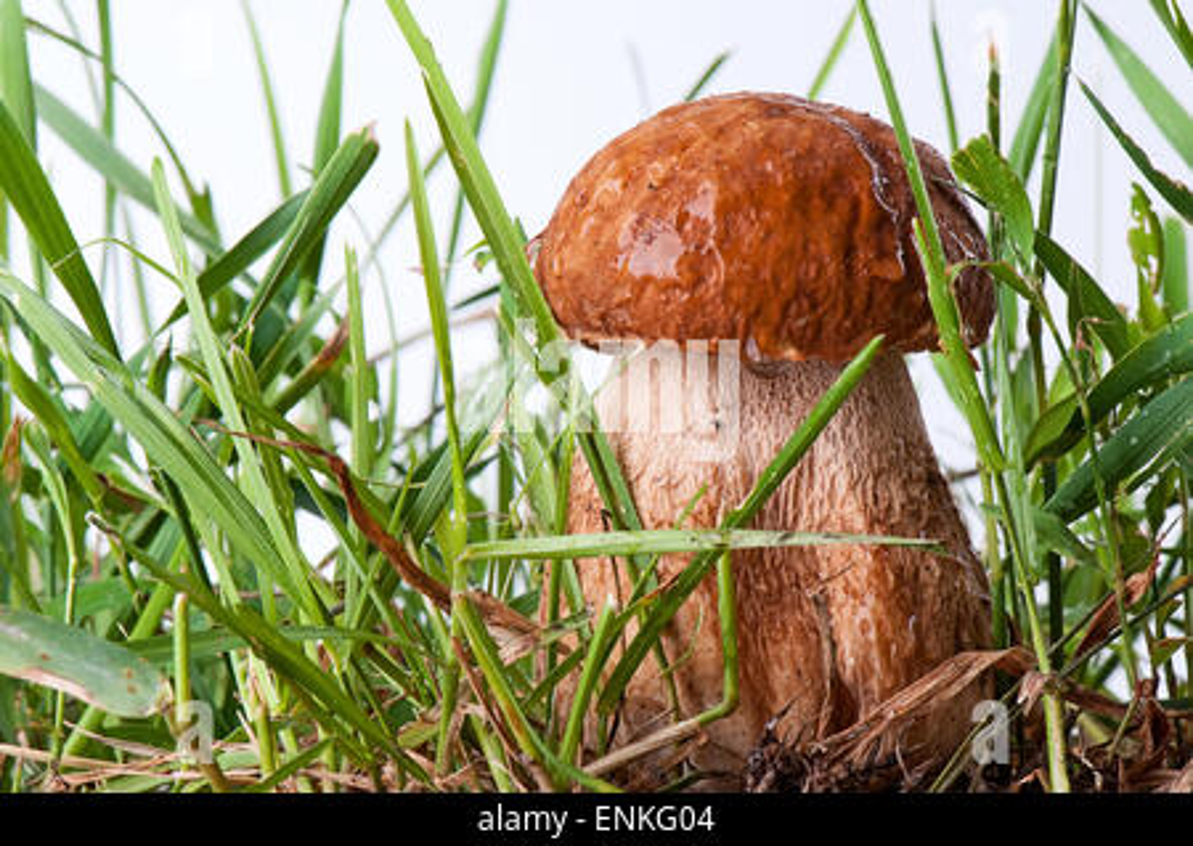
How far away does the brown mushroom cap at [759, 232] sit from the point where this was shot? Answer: 34.0 cm
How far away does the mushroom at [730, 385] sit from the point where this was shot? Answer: 36.8 cm
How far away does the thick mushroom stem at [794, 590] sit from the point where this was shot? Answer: 36.3 cm
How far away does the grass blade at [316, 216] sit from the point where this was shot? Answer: 36.1 cm
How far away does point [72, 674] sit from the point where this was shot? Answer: 29.0 cm
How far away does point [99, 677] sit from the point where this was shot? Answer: 28.7 cm
